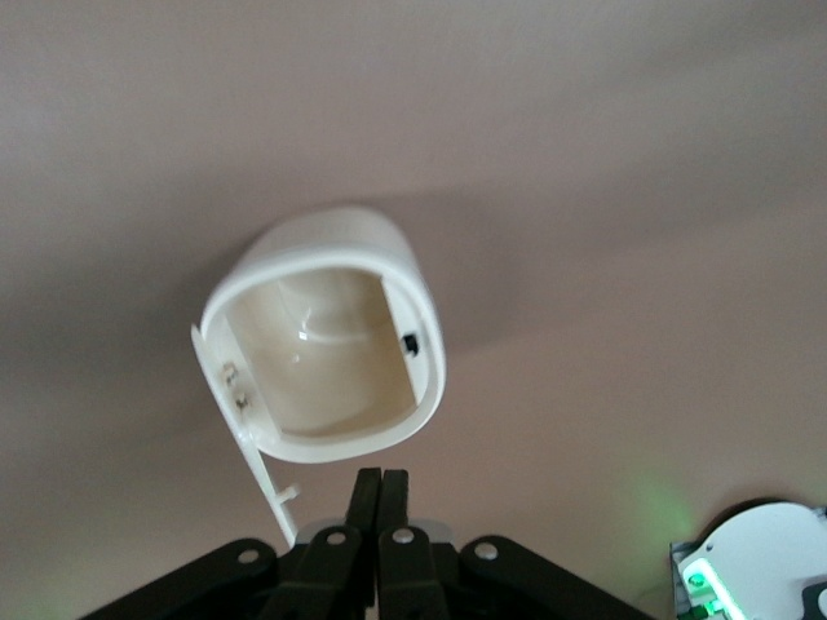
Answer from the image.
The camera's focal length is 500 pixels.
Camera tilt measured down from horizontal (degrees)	64 deg
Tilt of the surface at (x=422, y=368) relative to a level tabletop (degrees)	7 deg
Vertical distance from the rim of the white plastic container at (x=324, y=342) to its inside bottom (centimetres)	12.4 centimeters
